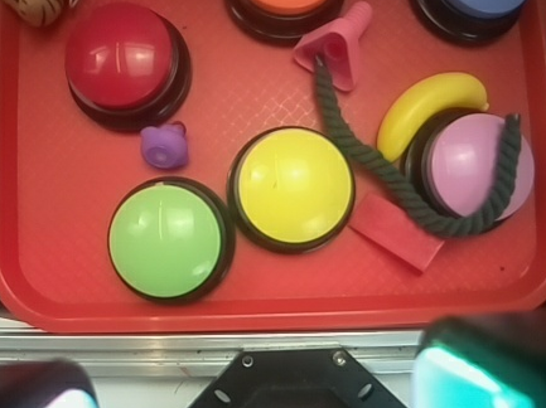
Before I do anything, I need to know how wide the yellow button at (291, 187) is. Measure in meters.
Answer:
0.082 m.
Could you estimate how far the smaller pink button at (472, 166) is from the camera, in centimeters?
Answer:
26.0 cm.
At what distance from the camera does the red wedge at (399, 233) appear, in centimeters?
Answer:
28.1 cm.
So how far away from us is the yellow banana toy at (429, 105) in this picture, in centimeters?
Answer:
26.9 cm.
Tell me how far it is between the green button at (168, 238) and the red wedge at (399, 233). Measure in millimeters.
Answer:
153 mm.
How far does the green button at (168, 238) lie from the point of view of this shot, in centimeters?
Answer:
25.4 cm.
